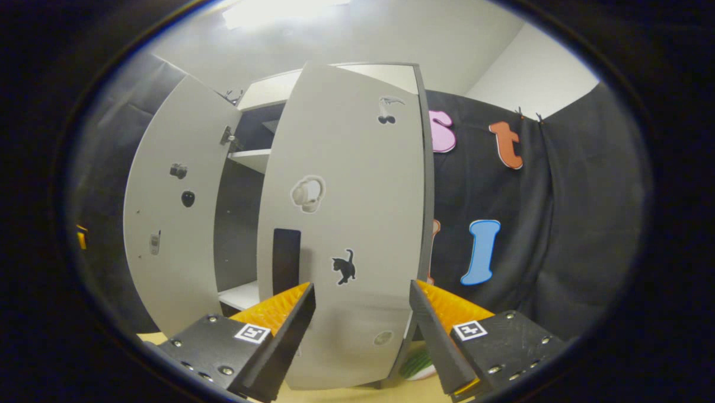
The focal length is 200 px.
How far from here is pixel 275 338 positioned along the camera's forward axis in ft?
0.21

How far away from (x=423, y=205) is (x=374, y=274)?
156 millimetres

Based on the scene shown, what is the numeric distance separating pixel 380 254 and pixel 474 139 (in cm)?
74.1

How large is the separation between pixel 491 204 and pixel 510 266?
0.35 m

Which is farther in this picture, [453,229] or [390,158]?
[453,229]

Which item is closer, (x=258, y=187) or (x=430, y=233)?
(x=430, y=233)

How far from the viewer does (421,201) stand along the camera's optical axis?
1.039ft

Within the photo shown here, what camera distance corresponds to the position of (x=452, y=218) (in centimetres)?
65.9

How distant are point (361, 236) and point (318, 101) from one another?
0.26 metres

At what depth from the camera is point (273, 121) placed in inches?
20.94

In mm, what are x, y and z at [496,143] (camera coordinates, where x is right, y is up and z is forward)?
(638, 310, 666)

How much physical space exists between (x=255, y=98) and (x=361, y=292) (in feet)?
2.02

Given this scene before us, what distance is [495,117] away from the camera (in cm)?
68.0

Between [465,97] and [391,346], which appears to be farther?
[465,97]

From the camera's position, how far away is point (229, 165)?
1.412ft

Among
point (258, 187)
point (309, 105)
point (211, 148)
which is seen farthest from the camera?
point (258, 187)

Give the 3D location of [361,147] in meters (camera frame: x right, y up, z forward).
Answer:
(0.007, 0.097, 0.291)

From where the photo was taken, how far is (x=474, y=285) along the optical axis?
2.057 feet

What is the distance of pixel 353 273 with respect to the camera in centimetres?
26.9

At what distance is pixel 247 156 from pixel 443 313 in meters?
0.54

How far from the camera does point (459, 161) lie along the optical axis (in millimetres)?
677

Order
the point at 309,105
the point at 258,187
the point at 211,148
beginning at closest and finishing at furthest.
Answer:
the point at 309,105, the point at 211,148, the point at 258,187

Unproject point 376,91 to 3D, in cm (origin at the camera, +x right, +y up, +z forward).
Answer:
(3.7, 24.5, 31.5)
